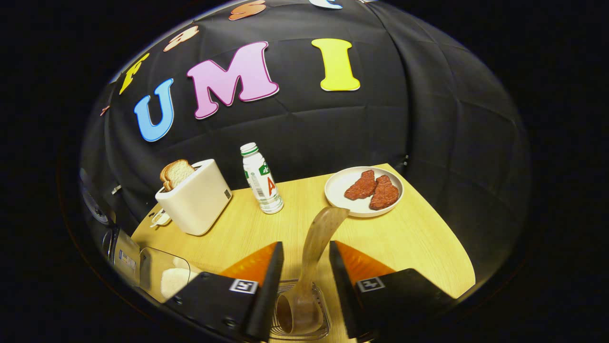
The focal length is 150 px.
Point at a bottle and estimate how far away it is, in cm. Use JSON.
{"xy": [260, 178], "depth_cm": 33.4}
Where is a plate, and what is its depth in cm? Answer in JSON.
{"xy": [340, 189], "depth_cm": 40.4}
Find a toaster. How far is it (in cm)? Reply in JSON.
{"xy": [192, 203], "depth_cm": 30.7}
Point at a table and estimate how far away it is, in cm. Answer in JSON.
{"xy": [418, 238], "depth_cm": 20.5}
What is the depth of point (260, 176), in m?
0.334
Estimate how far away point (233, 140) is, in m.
0.545
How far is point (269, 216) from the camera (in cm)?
37.4
